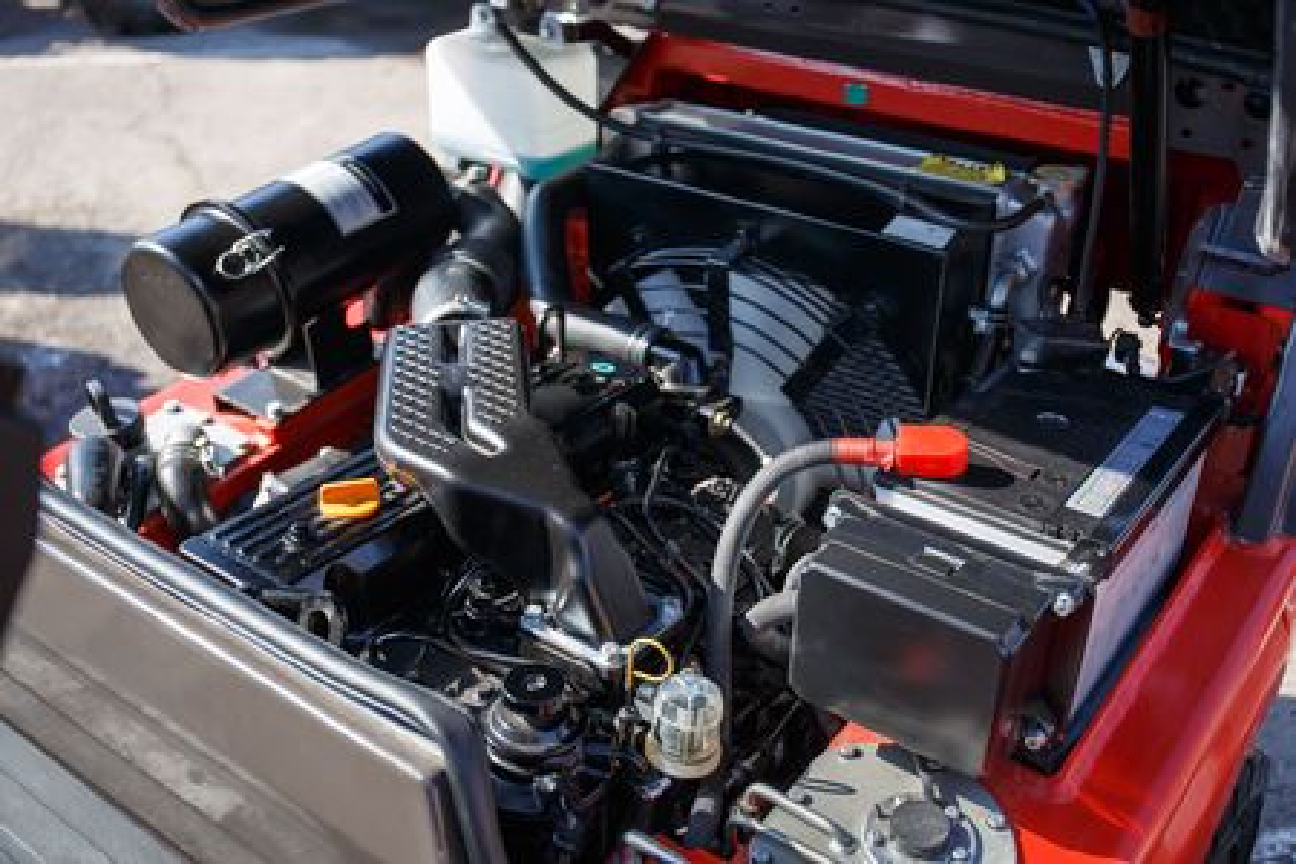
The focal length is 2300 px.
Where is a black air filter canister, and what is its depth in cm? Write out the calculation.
Location: (283, 254)
Endpoints: (136, 324), (442, 177)
Span in the image = √((442 - 136)² + (324 - 177)²) = 339 px
Actual span ≈ 34.6 cm
Distance from the camera = focal length × actual span / span in the image = 2300 × 34.6 / 339 = 234.7 cm
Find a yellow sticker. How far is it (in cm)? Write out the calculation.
Location: (966, 168)
Endpoints: (920, 162), (1006, 177)
Span in the image = √((1006 - 920)² + (177 - 162)²) = 87 px
Actual span ≈ 8.9 cm
Distance from the camera = focal length × actual span / span in the image = 2300 × 8.9 / 87 = 235.3 cm
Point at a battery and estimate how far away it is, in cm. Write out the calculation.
Location: (1006, 554)
Endpoints: (845, 715), (1202, 393)
Span in the image = √((1202 - 845)² + (715 - 393)²) = 481 px
Actual span ≈ 38.7 cm
Distance from the camera = focal length × actual span / span in the image = 2300 × 38.7 / 481 = 185.1 cm
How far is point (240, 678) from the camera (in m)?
1.785
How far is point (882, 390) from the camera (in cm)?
229.3
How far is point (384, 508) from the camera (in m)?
2.119
